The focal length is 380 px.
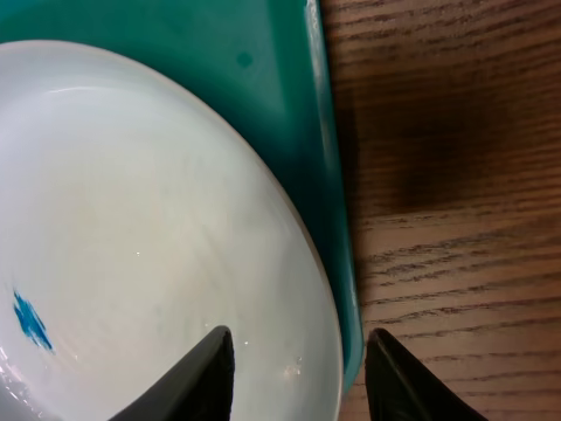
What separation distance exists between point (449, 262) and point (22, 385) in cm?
19.3

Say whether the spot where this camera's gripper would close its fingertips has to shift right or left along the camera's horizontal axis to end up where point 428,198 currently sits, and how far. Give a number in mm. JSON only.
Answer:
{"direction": "right", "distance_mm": 42}

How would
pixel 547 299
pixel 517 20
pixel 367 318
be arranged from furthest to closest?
pixel 367 318 → pixel 547 299 → pixel 517 20

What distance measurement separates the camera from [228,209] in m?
0.125

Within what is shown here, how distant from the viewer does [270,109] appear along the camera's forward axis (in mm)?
118

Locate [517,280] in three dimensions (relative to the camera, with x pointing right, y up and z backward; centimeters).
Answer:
(7.6, -2.2, -11.7)

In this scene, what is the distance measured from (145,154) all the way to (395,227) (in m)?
0.086

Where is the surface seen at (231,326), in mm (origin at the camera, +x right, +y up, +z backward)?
(-18, -43, -140)

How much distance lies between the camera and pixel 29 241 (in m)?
0.154

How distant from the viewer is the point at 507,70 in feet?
0.324

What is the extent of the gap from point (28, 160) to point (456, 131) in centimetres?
14.7

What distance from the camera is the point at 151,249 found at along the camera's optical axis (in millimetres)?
139

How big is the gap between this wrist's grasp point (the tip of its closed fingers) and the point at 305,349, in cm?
3.7

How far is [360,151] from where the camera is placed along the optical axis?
0.118 meters

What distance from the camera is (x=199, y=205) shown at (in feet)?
0.420

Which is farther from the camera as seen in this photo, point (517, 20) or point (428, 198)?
point (428, 198)

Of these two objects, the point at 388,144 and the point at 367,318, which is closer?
the point at 388,144

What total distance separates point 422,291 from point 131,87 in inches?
4.55

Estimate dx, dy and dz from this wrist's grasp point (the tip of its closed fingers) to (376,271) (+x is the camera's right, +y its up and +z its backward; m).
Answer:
(0.029, 0.013, -0.036)

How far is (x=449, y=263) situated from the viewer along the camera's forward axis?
122 millimetres

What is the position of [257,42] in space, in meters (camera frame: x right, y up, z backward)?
(-0.007, 0.050, -0.113)

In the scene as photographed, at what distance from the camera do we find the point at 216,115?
0.116 metres

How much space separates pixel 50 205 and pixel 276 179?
3.53 inches

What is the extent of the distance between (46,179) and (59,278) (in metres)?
0.041

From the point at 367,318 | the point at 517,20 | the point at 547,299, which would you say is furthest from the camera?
the point at 367,318

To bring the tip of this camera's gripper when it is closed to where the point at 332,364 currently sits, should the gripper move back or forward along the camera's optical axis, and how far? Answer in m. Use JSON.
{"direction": "forward", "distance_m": 0.027}
